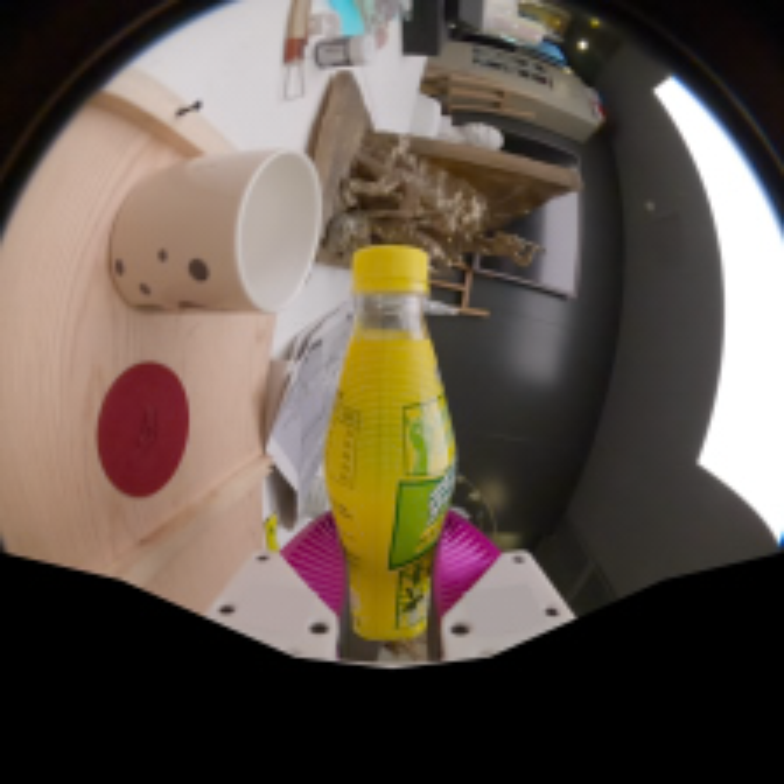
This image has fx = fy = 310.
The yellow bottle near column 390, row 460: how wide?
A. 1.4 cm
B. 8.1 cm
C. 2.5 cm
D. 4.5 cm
D
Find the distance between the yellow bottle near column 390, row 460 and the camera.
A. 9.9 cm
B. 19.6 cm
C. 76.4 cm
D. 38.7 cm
A
